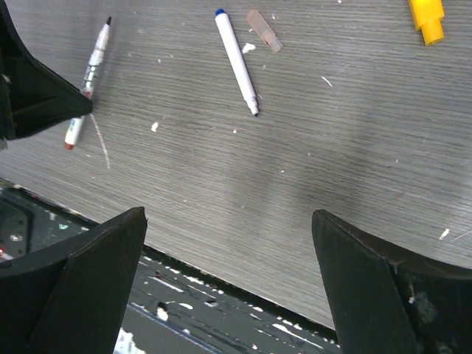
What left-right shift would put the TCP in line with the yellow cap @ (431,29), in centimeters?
right: 11.6 cm
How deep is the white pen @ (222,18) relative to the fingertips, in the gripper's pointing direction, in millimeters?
148 mm
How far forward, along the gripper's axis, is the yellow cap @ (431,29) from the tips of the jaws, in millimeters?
88 mm
